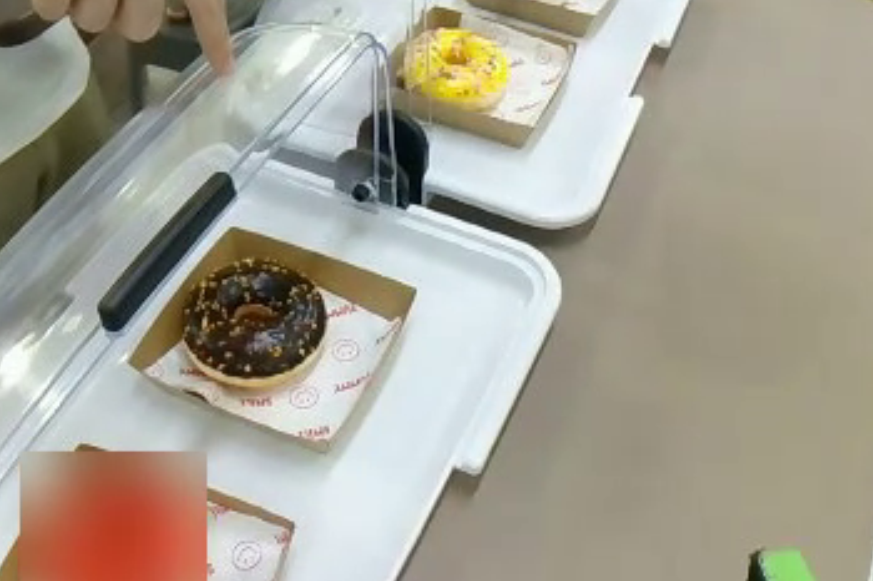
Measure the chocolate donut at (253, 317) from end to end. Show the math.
Physical size: about 9.3 cm
Edge pixels: (183, 320), (327, 320)
Size in the image = 327 - 183 = 144 px
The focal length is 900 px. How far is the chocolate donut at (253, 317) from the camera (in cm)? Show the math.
Depth = focal length * physical size / size in the image = 900 * 9.3 / 144 = 58.1 cm
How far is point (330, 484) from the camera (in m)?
0.528
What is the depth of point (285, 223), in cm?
65.4
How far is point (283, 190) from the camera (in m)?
0.665
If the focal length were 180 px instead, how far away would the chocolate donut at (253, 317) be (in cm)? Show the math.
Depth = focal length * physical size / size in the image = 180 * 9.3 / 144 = 11.6 cm
